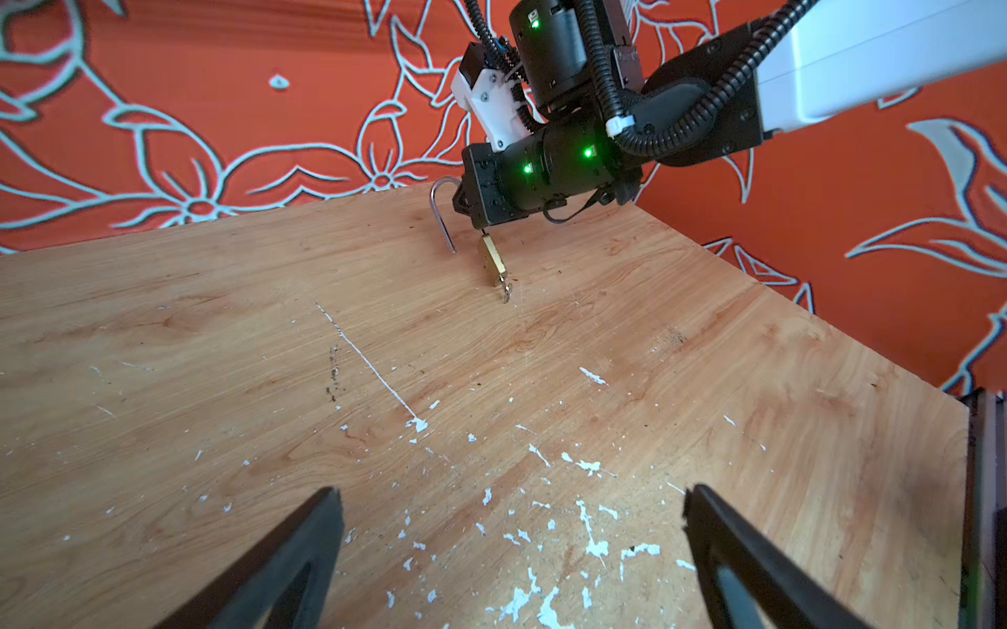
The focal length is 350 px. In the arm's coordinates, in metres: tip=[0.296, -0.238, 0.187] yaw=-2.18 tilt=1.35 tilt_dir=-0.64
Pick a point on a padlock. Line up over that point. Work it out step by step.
Padlock: pixel (492, 260)
Going straight down, the gripper lands: below the picture
Offset right in the picture ~ 0.003 m
Offset up in the picture ~ 0.321 m
Picture right, in the arm's axes = (cos(yaw), sin(yaw)) = (cos(-2.18), sin(-2.18)) = (-0.572, -0.820)
Picture up, in the arm's axes = (-sin(yaw), cos(yaw)) = (0.820, -0.572)
Move = offset right * picture right + offset up * picture up = 0.003 * (-0.572, -0.820) + 0.321 * (0.820, -0.572) = (0.262, -0.186) m
Target = tip + move = (0.296, -0.238) + (0.262, -0.186) = (0.558, -0.424) m
Length of the move = sqrt(0.262**2 + (-0.186)**2) = 0.321 m
Lined up before moving (within 0.02 m)? 0.321 >= 0.02, so no
